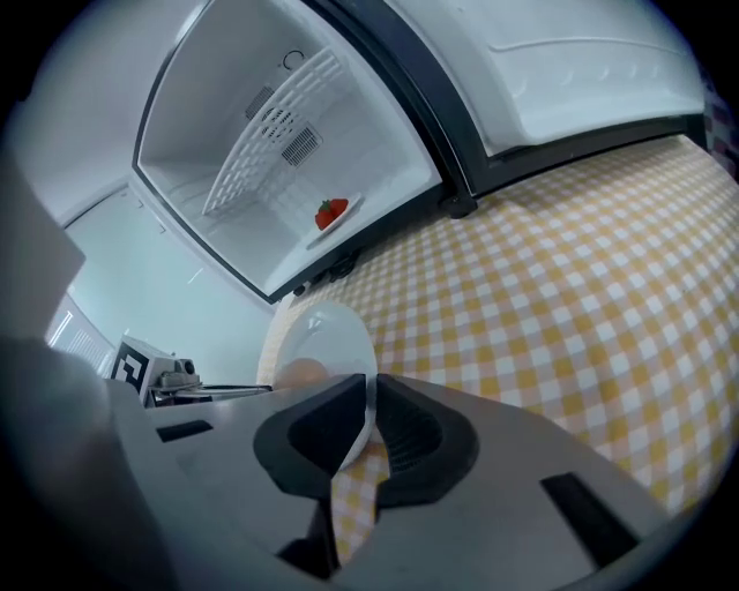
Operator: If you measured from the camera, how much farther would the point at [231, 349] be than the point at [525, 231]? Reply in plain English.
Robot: Along the optical axis, the point at [231, 349] is offset behind the point at [525, 231] by 1.008 m.
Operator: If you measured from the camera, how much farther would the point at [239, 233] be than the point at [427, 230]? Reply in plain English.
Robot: Along the optical axis, the point at [239, 233] is offset behind the point at [427, 230] by 0.098 m.
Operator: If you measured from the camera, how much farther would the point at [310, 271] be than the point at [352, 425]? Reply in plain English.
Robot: Along the optical axis, the point at [310, 271] is offset behind the point at [352, 425] by 0.209 m.
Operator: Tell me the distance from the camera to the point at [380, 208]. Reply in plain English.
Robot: The point at [380, 208] sits 0.223 m from the camera.
